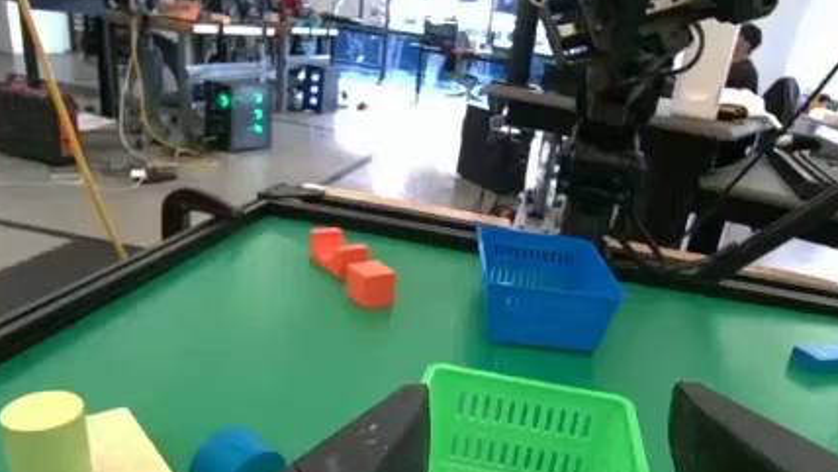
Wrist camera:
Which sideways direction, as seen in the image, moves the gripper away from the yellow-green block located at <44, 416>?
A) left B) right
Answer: B
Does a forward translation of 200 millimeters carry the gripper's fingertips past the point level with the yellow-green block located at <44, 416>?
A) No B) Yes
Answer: B
